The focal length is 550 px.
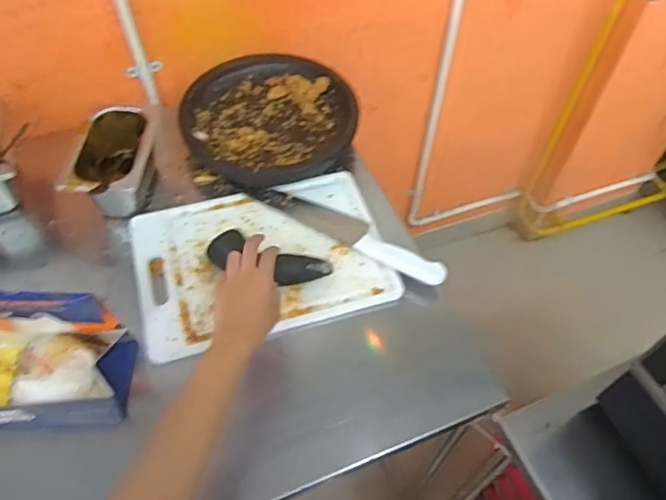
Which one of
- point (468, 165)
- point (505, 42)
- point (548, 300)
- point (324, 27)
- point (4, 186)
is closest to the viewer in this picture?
point (4, 186)

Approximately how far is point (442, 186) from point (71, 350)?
1.14m

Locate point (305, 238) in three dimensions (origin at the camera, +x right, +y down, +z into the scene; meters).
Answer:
(-0.040, -0.017, 0.808)

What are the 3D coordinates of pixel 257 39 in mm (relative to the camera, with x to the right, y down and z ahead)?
(-139, -390, 1017)

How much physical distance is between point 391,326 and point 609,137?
0.94 metres

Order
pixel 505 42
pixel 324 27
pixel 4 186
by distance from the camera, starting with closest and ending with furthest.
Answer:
1. pixel 4 186
2. pixel 324 27
3. pixel 505 42

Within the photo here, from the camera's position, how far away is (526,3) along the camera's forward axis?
1.17m

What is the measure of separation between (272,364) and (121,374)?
23.6 cm

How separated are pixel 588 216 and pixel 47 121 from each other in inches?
62.81

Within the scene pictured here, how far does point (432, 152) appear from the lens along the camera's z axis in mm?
1426

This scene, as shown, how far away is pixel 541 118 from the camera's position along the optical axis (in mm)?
1447

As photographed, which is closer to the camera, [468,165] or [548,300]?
[468,165]

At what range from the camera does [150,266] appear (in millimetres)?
777

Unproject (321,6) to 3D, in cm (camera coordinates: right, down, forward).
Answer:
(-2.1, -45.3, 101.8)

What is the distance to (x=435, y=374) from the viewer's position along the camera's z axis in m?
1.95

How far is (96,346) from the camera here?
67.7 centimetres

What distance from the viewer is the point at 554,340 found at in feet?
6.17

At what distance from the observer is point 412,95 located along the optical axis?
1.26 metres

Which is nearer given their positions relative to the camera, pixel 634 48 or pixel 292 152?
pixel 292 152

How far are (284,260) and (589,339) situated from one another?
1458 millimetres

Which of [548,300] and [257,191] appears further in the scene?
[548,300]

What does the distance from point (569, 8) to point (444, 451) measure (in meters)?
1.06

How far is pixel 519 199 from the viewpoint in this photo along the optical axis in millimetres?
1744
